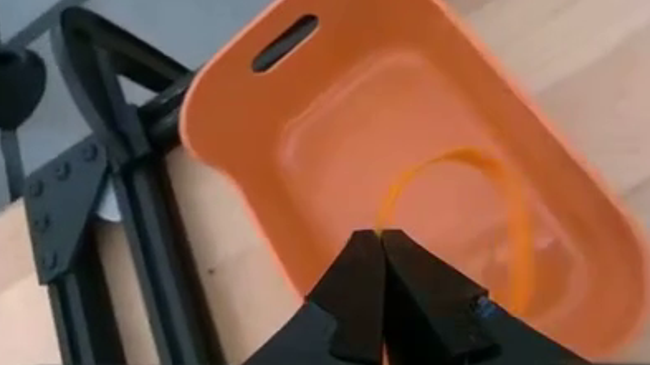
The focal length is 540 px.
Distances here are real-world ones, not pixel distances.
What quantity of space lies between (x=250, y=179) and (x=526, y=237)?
0.110 m

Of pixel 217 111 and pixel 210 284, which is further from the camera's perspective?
pixel 210 284

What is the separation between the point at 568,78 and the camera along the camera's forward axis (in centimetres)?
20.4

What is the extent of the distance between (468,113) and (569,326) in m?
0.087

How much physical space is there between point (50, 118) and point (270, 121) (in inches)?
61.96

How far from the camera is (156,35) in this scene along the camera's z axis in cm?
146.3

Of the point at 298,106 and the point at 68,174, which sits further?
the point at 68,174

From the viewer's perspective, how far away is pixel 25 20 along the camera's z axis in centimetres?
174.1

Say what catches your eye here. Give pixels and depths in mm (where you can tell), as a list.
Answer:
- orange basket (414, 182): 219 mm
- orange rubber band (463, 205)

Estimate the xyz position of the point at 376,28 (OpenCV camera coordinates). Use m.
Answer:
(0.021, -0.063, 0.216)

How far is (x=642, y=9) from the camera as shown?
7.76 inches

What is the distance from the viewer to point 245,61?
20.3 centimetres

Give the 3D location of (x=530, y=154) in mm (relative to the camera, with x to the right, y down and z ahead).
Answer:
(74, -10, 193)

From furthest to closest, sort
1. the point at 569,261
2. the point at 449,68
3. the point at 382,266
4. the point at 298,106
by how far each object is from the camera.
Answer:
the point at 298,106 → the point at 449,68 → the point at 569,261 → the point at 382,266

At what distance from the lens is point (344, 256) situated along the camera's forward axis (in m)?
0.093

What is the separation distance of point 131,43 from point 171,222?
0.392 feet

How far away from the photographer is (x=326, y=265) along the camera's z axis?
22.3 cm

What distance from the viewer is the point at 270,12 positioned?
0.192m
